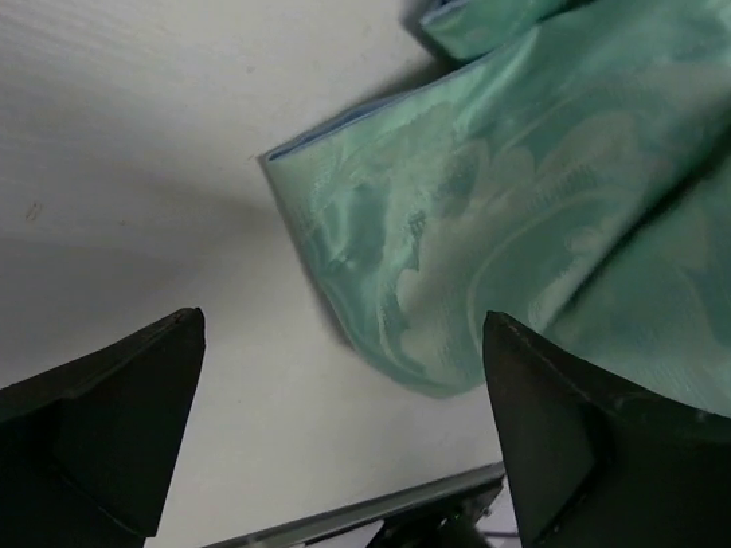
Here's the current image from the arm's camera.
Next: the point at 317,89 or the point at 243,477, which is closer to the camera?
The point at 317,89.
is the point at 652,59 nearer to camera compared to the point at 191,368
No.
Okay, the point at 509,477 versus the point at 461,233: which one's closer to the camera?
The point at 509,477.
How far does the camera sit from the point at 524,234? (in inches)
Roughly 8.8 inches.
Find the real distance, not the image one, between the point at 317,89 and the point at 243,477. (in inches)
Roughly 8.6 inches.
